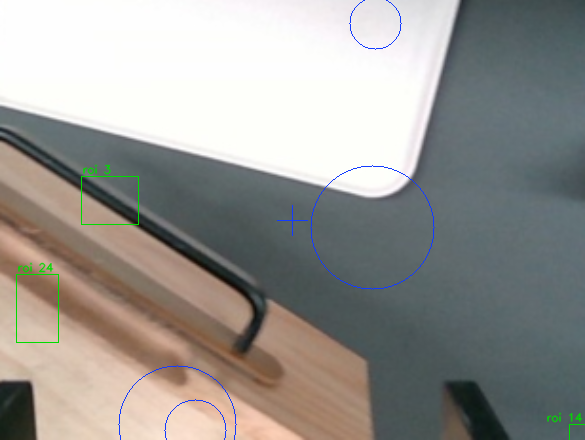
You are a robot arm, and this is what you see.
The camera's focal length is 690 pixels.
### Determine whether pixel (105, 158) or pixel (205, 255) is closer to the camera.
pixel (205, 255)

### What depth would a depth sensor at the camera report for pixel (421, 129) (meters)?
0.560 m

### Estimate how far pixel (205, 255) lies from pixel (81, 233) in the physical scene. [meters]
0.069 m

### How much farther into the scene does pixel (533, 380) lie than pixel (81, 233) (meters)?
0.254 m

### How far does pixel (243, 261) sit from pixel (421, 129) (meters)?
0.185 m

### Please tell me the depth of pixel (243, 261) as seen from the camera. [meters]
0.596 m

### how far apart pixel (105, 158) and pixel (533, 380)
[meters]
0.408 m

